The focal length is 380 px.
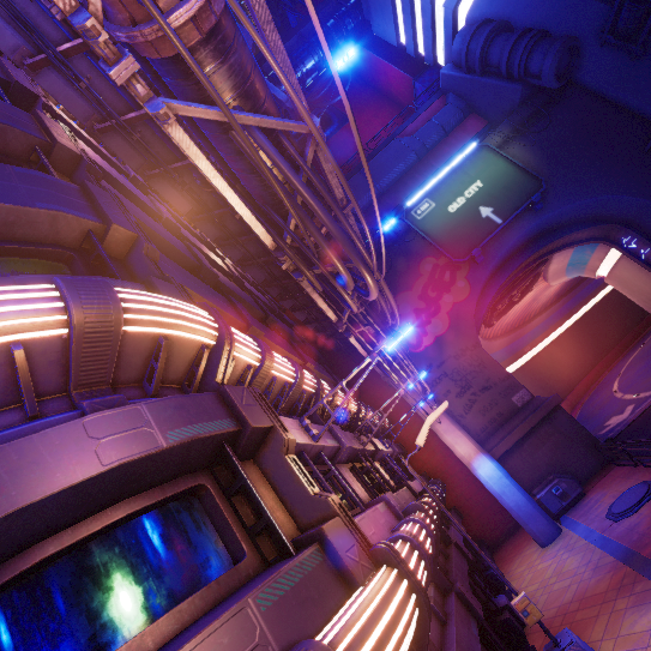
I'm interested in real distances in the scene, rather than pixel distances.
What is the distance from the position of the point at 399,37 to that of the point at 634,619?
152 ft

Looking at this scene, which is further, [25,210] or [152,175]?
[152,175]

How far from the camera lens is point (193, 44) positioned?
17.3ft

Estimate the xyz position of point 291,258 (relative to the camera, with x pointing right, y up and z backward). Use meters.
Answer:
(-0.72, 1.46, -8.58)

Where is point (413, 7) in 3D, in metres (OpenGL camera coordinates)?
(7.73, 27.61, -34.11)

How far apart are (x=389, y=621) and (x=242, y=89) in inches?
282

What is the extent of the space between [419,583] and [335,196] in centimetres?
756

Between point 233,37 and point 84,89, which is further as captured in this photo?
point 84,89

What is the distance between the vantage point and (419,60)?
38524 millimetres

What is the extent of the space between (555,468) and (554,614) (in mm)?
9823

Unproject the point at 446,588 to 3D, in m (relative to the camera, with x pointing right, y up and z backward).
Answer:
(2.76, -5.97, -8.38)

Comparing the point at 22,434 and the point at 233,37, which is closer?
the point at 22,434

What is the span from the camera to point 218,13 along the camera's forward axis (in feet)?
17.1

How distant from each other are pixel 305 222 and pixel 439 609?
25.6 feet

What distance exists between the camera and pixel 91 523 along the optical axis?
12.6 feet

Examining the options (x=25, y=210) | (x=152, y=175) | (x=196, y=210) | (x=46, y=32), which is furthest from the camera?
(x=196, y=210)

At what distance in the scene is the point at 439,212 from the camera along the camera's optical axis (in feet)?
83.6

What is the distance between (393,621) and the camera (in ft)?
12.0

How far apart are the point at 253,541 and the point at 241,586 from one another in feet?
1.78

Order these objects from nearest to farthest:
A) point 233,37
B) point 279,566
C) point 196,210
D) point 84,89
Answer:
1. point 279,566
2. point 233,37
3. point 84,89
4. point 196,210

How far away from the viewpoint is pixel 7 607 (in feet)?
11.2

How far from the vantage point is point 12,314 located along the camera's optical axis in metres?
4.11

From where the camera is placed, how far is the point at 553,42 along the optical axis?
2298cm
